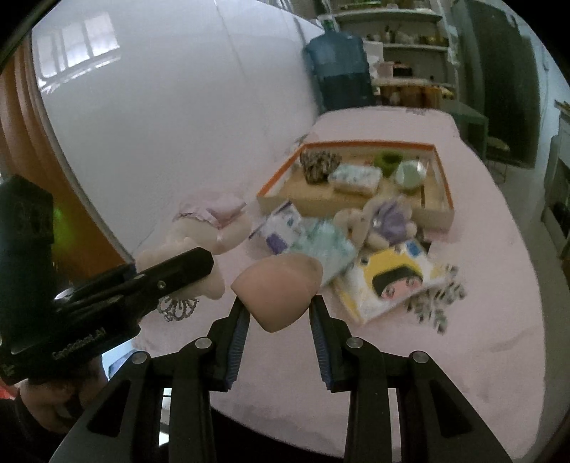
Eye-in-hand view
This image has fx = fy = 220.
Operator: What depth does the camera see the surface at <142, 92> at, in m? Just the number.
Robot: 0.231
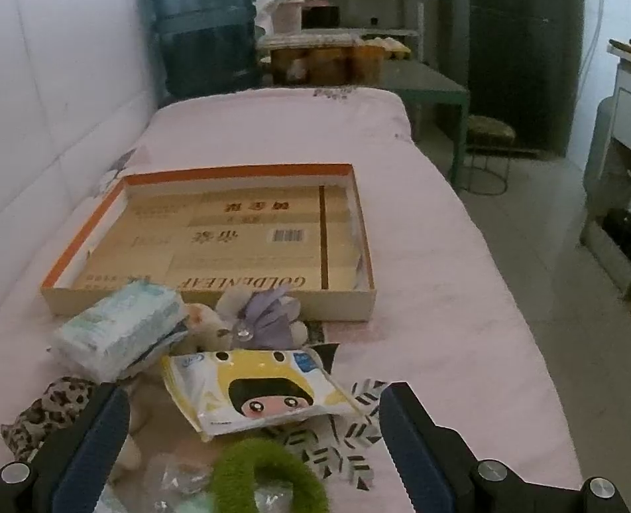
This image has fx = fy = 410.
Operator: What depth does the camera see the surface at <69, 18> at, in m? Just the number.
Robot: 0.493
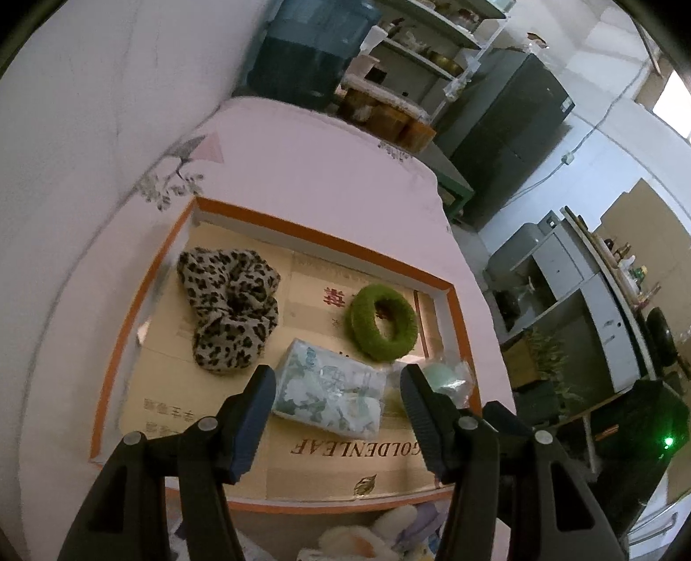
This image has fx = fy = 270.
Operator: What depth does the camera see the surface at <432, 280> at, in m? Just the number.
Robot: 0.303
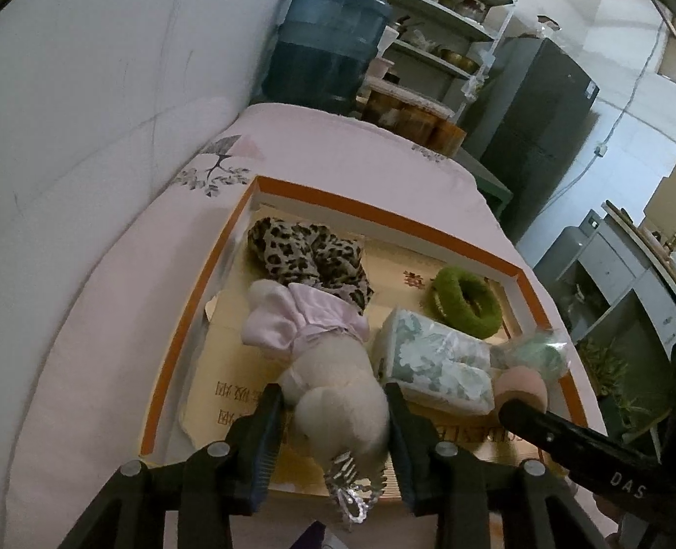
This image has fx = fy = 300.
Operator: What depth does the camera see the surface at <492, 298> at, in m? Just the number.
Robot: 0.248
